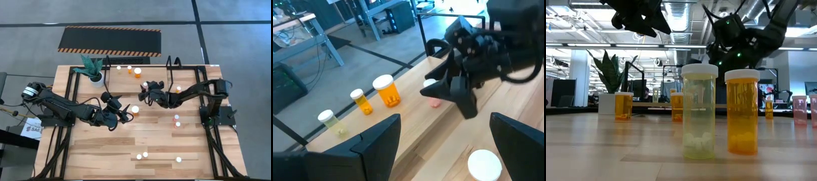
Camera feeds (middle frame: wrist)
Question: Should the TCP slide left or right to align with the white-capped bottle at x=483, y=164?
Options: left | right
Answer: right

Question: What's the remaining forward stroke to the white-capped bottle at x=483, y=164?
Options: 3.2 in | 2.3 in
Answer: 3.2 in

